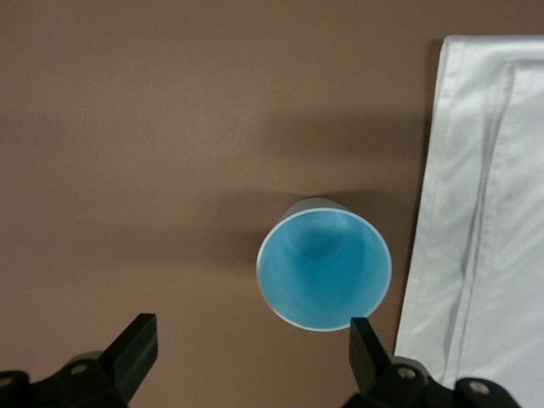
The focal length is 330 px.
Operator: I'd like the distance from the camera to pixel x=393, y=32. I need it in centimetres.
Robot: about 23.3 centimetres
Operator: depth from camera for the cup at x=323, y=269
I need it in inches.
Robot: about 10.3 inches
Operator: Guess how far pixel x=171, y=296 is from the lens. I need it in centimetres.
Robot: about 28.8 centimetres
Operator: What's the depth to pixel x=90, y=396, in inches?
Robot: about 3.4 inches
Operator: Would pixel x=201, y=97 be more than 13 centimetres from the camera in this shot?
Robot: yes
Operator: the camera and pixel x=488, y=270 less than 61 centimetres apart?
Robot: yes
